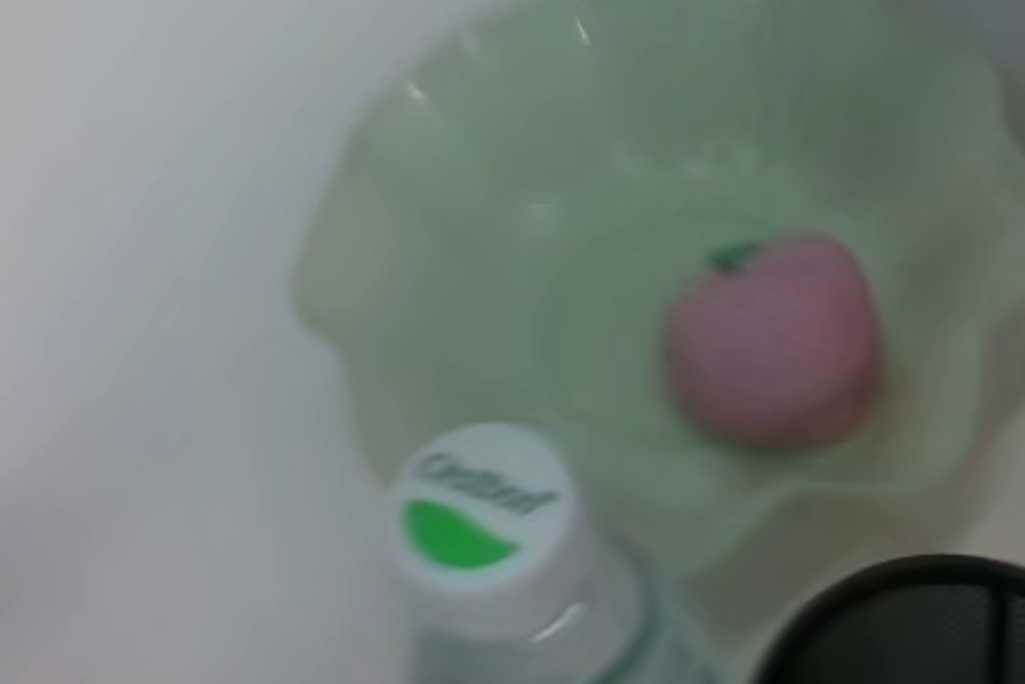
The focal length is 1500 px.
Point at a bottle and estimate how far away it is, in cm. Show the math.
Position in the image: (563, 677)
Edge pixels: (414, 659), (684, 616)
Span in pixels = sqrt((684 - 414)^2 + (659 - 616)^2) = 273 px
True span ≈ 4.9 cm
Depth = focal length * true span / span in pixels = 1500 * 4.9 / 273 = 26.9 cm
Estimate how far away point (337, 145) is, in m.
0.55
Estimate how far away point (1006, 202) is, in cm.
42.5
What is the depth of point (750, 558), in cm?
42.2
